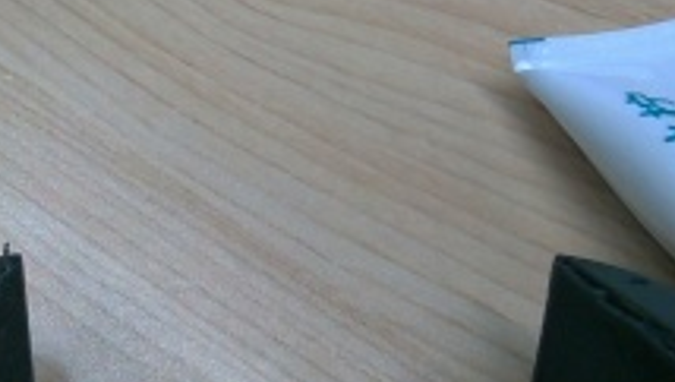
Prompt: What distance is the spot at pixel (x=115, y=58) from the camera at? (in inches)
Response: 5.3 inches, roughly.

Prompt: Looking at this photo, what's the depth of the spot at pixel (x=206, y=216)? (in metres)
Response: It's roughly 0.117 metres from the lens.

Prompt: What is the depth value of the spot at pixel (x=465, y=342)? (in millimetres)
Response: 110 millimetres, roughly.

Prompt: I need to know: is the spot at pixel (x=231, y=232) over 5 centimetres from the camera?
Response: yes

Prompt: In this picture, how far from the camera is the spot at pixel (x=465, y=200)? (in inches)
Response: The depth is 4.9 inches.

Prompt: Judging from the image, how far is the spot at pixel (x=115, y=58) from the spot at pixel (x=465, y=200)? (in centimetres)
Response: Around 7.3 centimetres.

